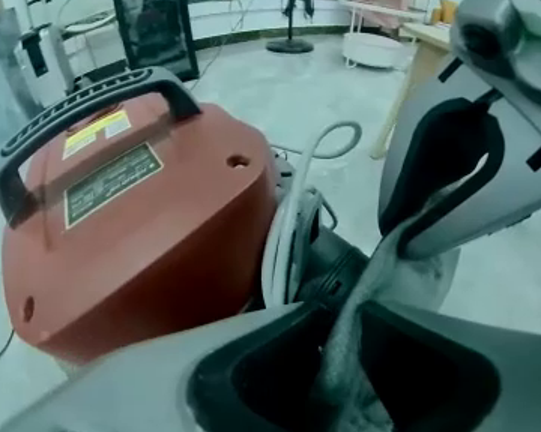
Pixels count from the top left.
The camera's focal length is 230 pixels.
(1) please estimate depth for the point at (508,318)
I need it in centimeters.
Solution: About 36.8 centimeters from the camera.
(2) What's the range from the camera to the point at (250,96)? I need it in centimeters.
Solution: It's 113.0 centimeters away.
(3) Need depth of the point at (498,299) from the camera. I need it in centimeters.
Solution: That's 40.5 centimeters.
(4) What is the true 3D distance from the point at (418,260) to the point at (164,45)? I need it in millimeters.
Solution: About 1586 millimeters.
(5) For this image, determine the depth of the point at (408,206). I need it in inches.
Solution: Maybe 4.7 inches.
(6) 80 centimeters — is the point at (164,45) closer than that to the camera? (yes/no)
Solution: No
